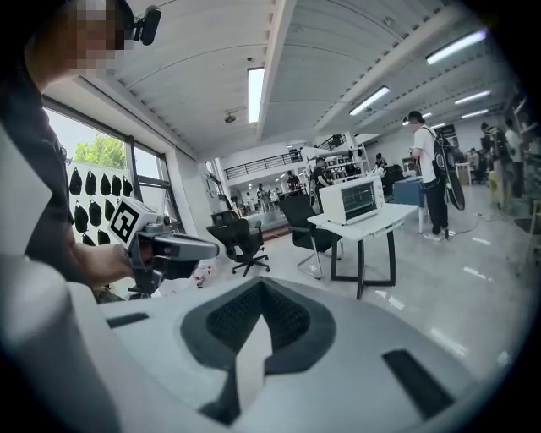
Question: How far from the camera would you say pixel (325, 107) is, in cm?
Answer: 245.7 centimetres

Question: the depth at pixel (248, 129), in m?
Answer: 2.888 metres

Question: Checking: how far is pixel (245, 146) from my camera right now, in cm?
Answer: 334.1 centimetres

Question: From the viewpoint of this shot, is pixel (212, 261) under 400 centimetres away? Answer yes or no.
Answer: yes

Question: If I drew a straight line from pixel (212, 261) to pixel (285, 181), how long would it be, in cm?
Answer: 356.2 centimetres

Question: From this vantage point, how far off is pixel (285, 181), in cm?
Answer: 451.4 centimetres

